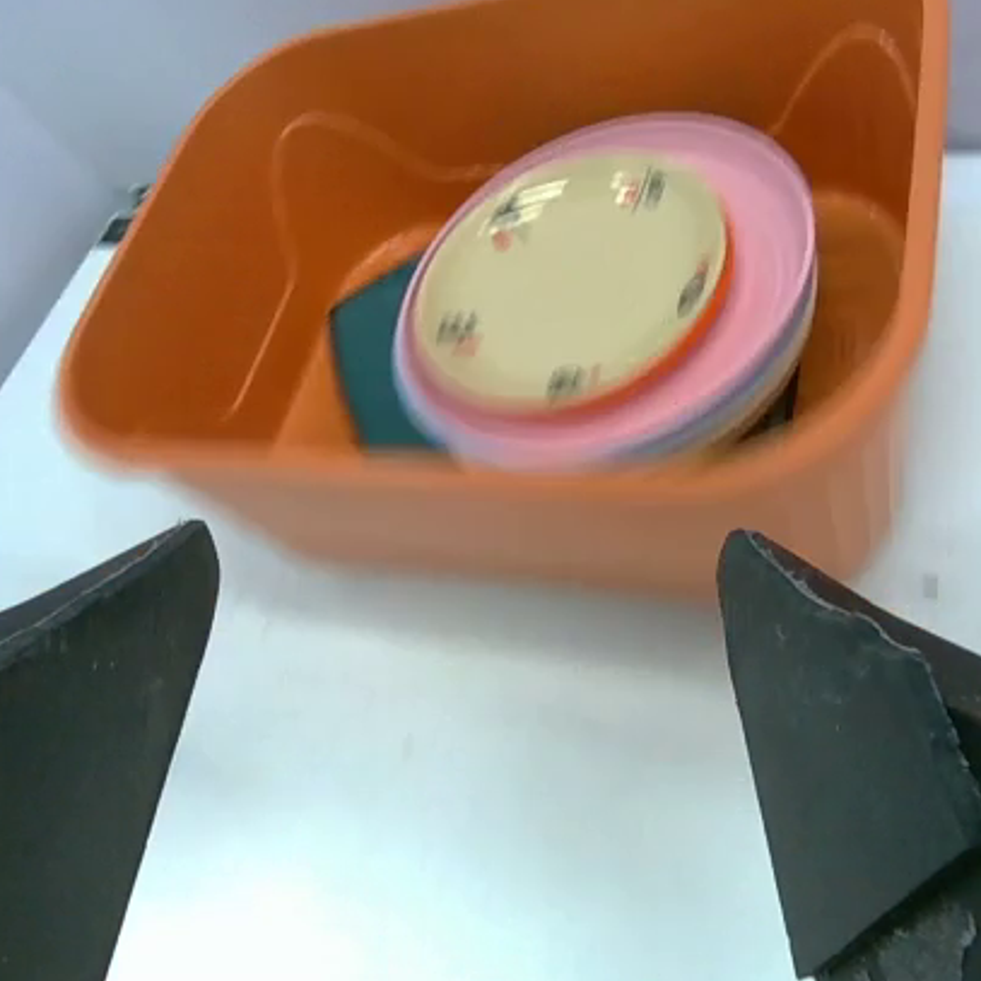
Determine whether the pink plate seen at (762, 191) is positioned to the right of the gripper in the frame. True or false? True.
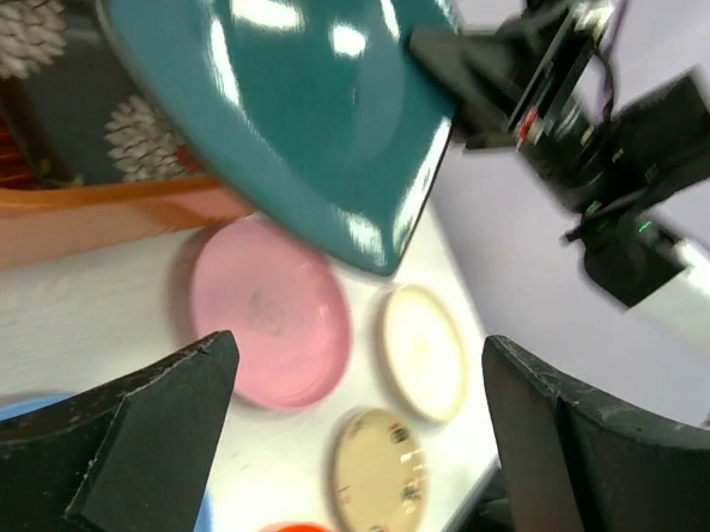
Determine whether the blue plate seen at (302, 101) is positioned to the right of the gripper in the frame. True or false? False.
